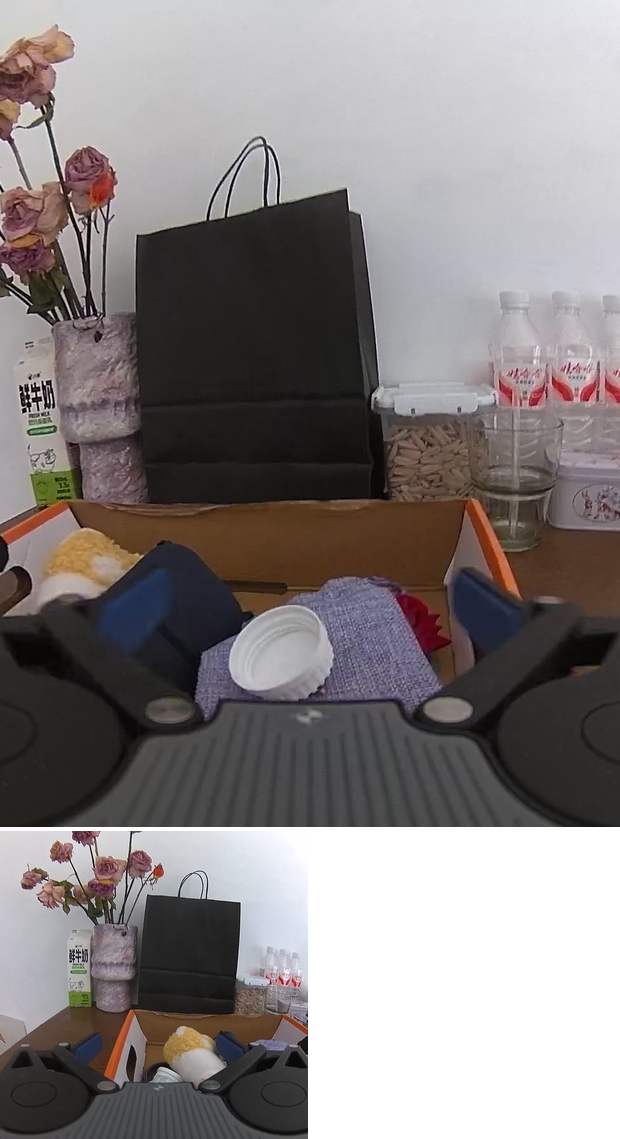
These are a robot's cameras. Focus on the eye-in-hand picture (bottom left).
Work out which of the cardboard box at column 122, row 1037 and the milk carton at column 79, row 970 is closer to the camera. The cardboard box is in front.
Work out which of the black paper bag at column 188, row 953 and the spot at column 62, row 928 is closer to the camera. The black paper bag at column 188, row 953 is in front.
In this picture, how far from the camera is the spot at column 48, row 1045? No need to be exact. I'd say 29 centimetres.
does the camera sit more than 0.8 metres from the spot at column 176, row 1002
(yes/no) No.
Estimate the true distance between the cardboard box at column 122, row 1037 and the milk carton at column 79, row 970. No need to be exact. I'd say 34 centimetres.
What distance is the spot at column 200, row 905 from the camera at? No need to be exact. Maybe 42 centimetres.
